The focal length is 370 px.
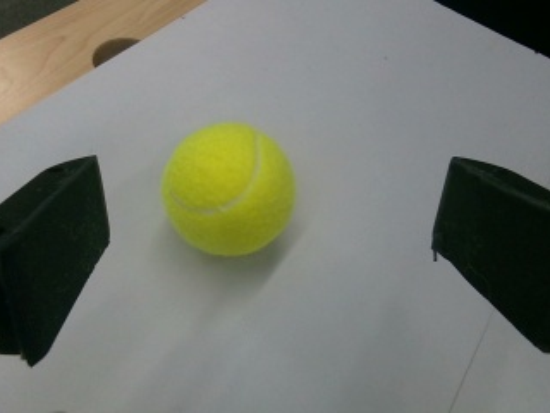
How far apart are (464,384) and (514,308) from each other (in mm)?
143

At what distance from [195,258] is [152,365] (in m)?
0.057

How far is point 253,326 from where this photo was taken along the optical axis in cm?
18.9

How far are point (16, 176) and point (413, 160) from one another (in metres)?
0.254

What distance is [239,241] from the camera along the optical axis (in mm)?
170

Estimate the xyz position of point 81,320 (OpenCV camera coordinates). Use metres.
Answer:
(-0.095, 0.056, 0.175)

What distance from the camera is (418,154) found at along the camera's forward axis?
26.9cm

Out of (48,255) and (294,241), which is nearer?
(48,255)

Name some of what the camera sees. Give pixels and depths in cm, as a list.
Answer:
- ball (227, 191): 15.9 cm

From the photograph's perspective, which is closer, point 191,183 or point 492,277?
point 492,277

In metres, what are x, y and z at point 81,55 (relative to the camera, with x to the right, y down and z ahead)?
(-0.159, -0.124, 0.294)

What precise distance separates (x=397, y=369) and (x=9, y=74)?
0.334 meters

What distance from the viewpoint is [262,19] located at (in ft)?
1.044

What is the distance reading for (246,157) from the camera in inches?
6.47

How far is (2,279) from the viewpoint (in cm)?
5.9

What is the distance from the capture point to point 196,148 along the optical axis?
0.541 ft

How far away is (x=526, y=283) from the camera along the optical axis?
75mm

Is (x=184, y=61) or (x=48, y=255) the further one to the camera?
(x=184, y=61)
